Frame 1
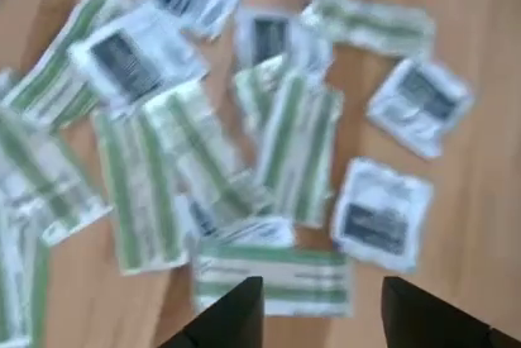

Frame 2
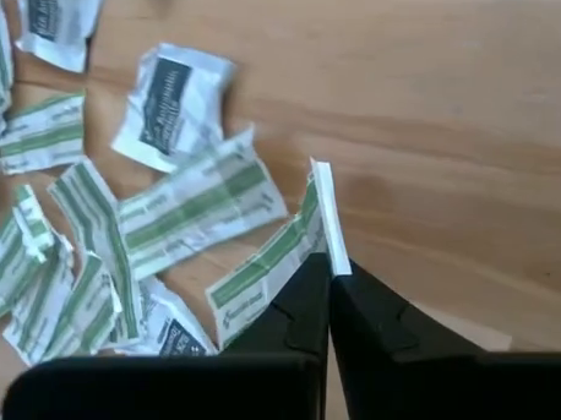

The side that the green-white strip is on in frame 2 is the left.
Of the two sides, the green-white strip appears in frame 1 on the left.
